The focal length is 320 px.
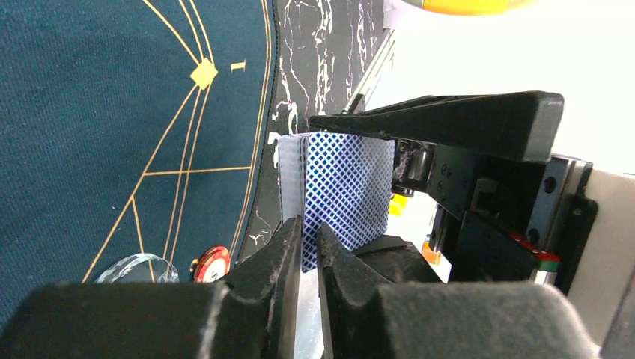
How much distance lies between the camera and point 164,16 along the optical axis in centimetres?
16.3

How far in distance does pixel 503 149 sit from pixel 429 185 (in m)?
0.091

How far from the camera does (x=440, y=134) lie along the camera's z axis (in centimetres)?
13.4

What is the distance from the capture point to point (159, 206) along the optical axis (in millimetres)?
197

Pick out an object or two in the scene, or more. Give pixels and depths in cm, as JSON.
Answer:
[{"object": "top card", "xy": [348, 180], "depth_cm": 16.3}]

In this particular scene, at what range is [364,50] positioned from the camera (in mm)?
510

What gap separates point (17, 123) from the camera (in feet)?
0.393

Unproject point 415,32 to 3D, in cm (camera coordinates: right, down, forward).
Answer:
(20.1, -28.9, 61.9)

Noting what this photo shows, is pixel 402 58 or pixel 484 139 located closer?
pixel 484 139

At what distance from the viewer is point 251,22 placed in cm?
22.5

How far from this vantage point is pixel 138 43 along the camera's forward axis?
6.07 inches

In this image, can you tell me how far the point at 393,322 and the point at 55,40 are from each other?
0.514 ft

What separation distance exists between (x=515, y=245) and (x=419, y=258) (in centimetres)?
6.9

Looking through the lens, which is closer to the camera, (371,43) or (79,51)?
(79,51)

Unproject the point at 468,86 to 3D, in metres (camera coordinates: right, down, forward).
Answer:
(0.323, -0.198, 0.662)

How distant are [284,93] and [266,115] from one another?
0.145 feet

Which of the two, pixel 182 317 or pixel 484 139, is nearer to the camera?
pixel 182 317

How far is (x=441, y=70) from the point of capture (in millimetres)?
659
